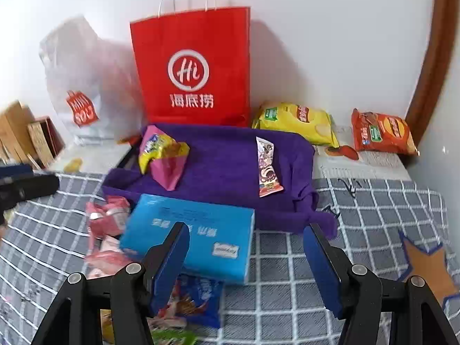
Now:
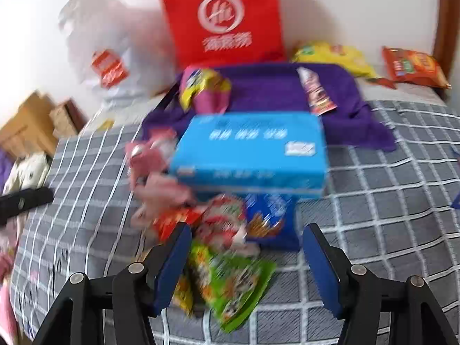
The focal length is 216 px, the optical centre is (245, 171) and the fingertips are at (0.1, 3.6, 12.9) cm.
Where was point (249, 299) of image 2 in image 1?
out of view
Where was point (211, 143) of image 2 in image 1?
[153, 230]
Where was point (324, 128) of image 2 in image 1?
[255, 224]
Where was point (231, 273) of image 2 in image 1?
[159, 341]
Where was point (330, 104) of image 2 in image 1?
[277, 185]
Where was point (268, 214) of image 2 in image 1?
[196, 296]
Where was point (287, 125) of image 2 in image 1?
[219, 222]
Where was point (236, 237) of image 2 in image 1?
[169, 310]
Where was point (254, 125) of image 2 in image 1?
[190, 219]
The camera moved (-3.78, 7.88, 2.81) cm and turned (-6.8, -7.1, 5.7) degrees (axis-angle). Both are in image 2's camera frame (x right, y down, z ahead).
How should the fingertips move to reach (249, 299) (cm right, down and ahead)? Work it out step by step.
In image 1: out of view, so can't triangulate
Depth by eye ≈ 15.5 cm
Right of the camera ≈ 0.3 cm
Down from the camera ≈ 10.6 cm
Offset = (right, down, depth) − fingertips = (0.3, 10.6, 15.5) − (0.1, 3.6, 12.9) = (0.2, 7.0, 2.6) cm
Between the fingers? no
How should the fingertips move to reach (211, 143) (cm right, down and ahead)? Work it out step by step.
In image 1: (153, 230)
Lens distortion: too large to triangulate
Depth by eye ≈ 21.7 cm
Right of the camera = (x − centre x) × depth / focal length = (211 − 245) × 21.7 / 216 = -3.4 cm
Down from the camera = (y − centre y) × depth / focal length = (143 − 171) × 21.7 / 216 = -2.8 cm
Offset = (right, down, depth) − fingertips = (-3.4, -2.8, 21.7) − (0.1, 3.6, 12.9) = (-3.5, -6.4, 8.8) cm
Between the fingers? no
